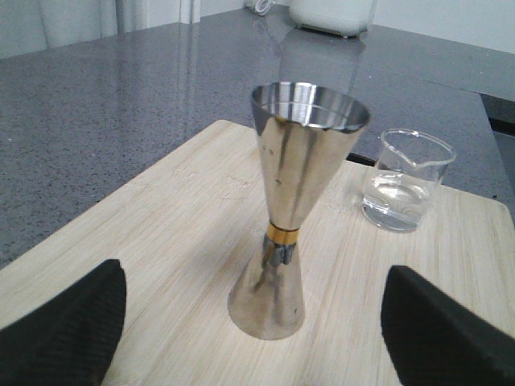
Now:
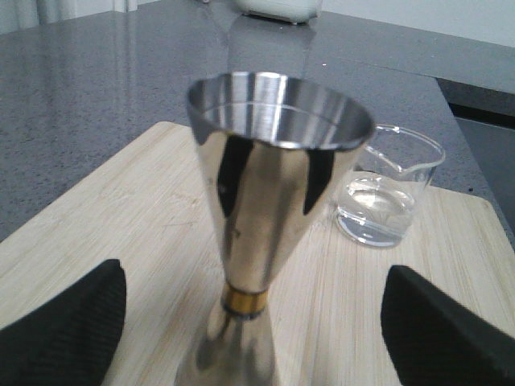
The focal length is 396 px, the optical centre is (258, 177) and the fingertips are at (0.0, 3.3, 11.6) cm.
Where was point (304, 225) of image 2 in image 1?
[323, 181]
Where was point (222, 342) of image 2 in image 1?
[265, 265]
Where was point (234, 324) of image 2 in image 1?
[273, 251]
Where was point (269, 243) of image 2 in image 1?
[299, 190]
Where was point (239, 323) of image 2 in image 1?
[276, 251]
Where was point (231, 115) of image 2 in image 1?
[278, 110]
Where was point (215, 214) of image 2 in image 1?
[265, 170]
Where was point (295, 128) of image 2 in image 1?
[320, 119]
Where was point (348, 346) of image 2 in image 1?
[360, 295]
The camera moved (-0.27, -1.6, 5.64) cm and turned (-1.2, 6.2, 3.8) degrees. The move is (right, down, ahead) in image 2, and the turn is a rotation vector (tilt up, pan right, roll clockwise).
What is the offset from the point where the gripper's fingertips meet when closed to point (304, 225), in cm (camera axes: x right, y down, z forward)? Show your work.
Same point in image 1: (323, 181)
Lens distortion: small
Without the rotation = (323, 181) rotated by (1.2, -6.2, -3.8) degrees = (279, 170)
Disparity in y = 170 − 225 = -55 px
Pixels from centre = 170 − 177 = -7 px
Depth = (focal length × move down − pixels from centre × move ahead) ÷ disparity = (396 × (-1.6) − (-7) × 5.64) ÷ (-55) = (-633.6 − (-39.48)) ÷ (-55) = -594.12 ÷ (-55) = 10.8 cm
Right of the camera = (x − centre x) × depth ÷ focal length = (304 − 258) × 10.8 ÷ 396 = 1.3 cm
Down from the camera = (y − centre y) × depth ÷ focal length = (225 − 177) × 10.8 ÷ 396 = 1.3 cm
Offset = (right, down, depth) − fingertips = (1.3, 1.3, 10.8) − (0.0, 3.3, 11.6) = (1.3, -2.0, -0.8) cm
Between the fingers? no
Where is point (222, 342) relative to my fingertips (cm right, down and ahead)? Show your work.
Same point in image 1: (265, 265)
Lens distortion: small
Without the rotation = (265, 265) rotated by (1.2, -6.2, -3.8) degrees = (228, 257)
Disparity in y = 257 − 342 = -85 px
Pixels from centre = 257 − 177 = 80 px
Depth = (focal length × move down − pixels from centre × move ahead) ÷ disparity = (396 × (-1.6) − 80 × 5.64) ÷ (-85) = (-633.6 − 451.2) ÷ (-85) = -1084.8 ÷ (-85) = 12.8 cm
Right of the camera = (x − centre x) × depth ÷ focal length = (222 − 258) × 12.8 ÷ 396 = -1.2 cm
Down from the camera = (y − centre y) × depth ÷ focal length = (342 − 177) × 12.8 ÷ 396 = 5.3 cm
Offset = (right, down, depth) − fingertips = (-1.2, 5.3, 12.8) − (0.0, 3.3, 11.6) = (-1.2, 2.0, 1.2) cm
Between the fingers? no
